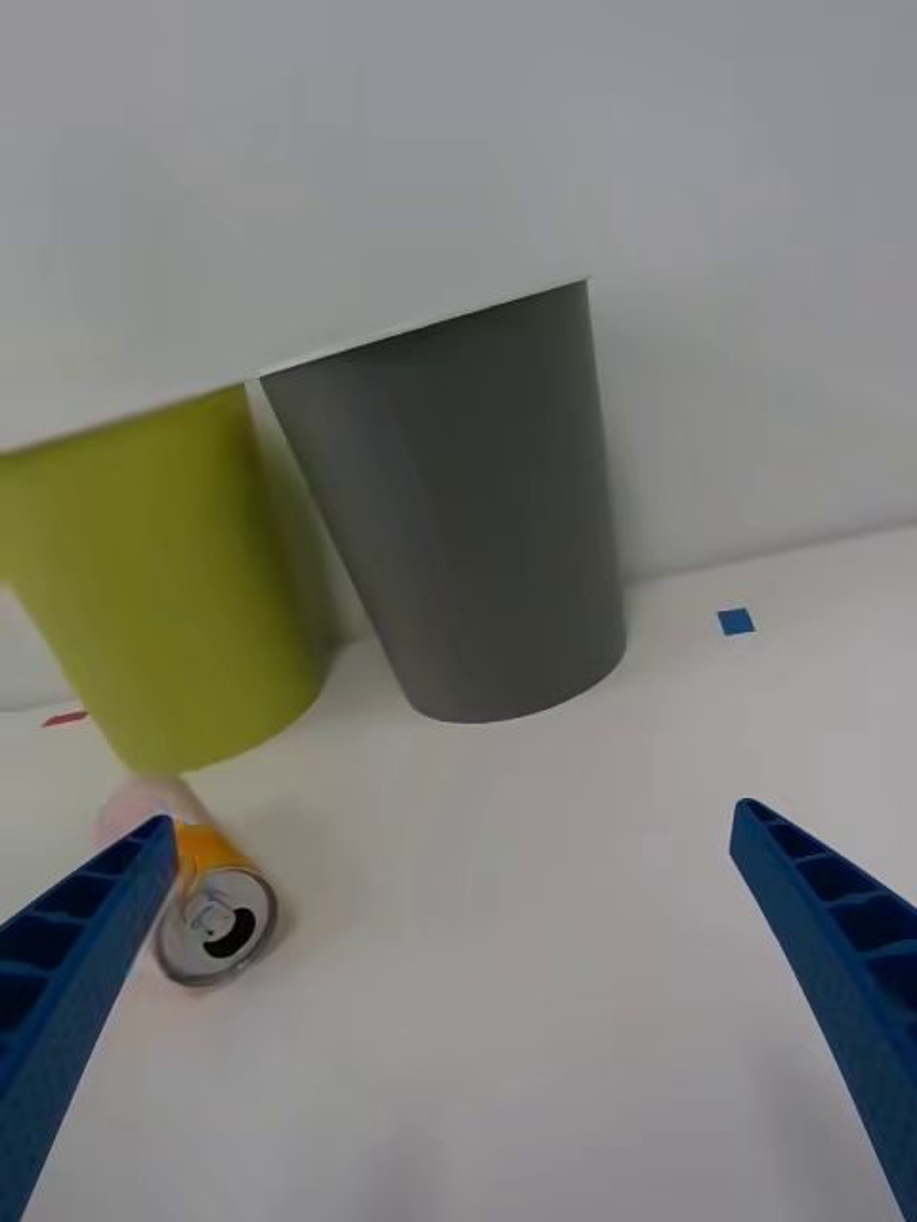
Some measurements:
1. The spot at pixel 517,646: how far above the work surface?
0.046m
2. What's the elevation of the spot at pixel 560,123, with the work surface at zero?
0.322m
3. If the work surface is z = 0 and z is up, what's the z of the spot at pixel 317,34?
0.412m
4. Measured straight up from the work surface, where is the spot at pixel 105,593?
0.134m
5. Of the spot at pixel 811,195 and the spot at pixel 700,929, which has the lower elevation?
the spot at pixel 700,929
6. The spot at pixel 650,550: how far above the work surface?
0.024m
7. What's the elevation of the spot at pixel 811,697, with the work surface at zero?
0.000m
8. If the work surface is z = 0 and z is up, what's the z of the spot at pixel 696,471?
0.078m
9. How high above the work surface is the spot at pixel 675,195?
0.262m
